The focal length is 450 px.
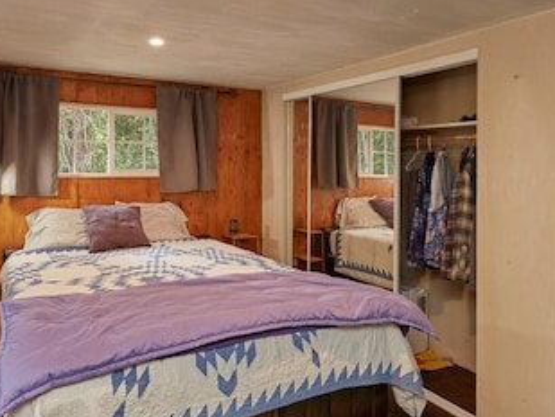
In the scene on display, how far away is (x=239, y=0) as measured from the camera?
6.82 feet

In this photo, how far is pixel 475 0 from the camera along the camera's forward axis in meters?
2.19

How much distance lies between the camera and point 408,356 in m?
2.32

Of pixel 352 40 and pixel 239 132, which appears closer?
pixel 352 40

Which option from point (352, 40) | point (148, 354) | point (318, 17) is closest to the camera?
point (148, 354)

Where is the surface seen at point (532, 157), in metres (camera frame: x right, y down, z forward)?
(1.29, -0.28, 2.51)

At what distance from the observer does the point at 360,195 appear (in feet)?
12.3

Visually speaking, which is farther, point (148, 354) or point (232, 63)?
point (232, 63)

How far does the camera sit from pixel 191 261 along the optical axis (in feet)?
9.58

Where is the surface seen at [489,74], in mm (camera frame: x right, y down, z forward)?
(1162, -767, 2650)

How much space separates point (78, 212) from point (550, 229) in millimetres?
3070

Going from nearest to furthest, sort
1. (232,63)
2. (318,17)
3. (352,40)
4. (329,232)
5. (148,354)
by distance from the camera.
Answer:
(148,354) < (318,17) < (352,40) < (232,63) < (329,232)

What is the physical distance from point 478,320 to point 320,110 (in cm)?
202

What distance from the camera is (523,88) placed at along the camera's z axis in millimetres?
2511

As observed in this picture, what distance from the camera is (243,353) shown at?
6.05ft

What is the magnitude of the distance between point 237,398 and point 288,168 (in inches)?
109

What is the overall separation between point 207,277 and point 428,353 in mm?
2133

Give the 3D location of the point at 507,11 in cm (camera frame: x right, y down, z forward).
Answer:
(114, -101, 237)

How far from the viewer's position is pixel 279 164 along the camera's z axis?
4.43 metres

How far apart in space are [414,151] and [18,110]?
308 cm

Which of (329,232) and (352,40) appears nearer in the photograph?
(352,40)

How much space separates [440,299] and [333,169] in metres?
1.29

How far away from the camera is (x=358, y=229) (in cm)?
380
